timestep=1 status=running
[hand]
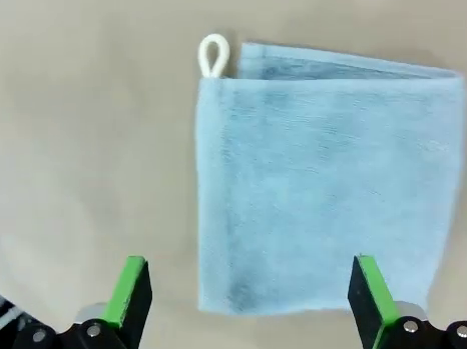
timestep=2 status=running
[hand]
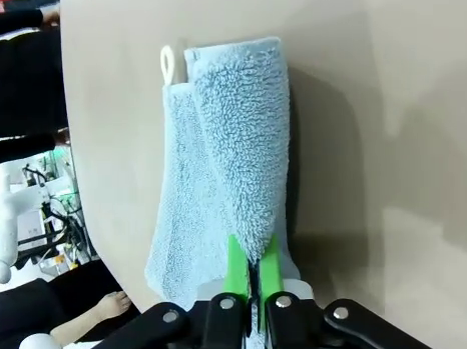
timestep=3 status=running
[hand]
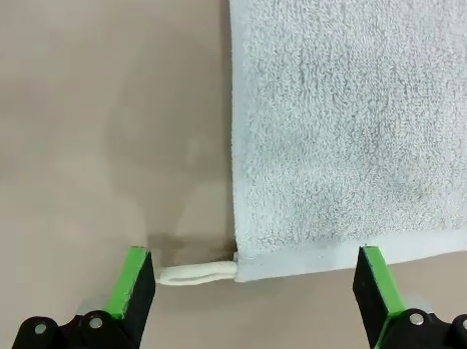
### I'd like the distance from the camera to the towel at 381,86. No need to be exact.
Around 134mm

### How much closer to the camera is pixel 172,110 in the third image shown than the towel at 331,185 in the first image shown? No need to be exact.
118mm

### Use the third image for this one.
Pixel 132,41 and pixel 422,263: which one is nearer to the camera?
Pixel 132,41

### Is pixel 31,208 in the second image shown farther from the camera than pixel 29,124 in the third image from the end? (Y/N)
Y

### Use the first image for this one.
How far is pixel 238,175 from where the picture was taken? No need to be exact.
Around 271mm

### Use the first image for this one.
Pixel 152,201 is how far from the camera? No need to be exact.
Around 320mm

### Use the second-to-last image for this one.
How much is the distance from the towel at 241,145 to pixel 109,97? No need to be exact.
Around 355mm

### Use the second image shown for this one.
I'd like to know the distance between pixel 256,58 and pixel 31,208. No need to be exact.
Around 1771mm

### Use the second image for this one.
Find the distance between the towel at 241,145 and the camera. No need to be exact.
Around 137mm

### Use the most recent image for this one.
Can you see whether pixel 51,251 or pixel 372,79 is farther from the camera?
Pixel 51,251

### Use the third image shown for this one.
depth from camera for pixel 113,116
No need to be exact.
Around 133mm

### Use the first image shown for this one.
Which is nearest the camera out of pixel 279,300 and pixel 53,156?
Pixel 279,300

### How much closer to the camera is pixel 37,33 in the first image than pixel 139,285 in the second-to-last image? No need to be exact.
221mm

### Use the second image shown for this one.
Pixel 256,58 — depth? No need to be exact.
Around 134mm

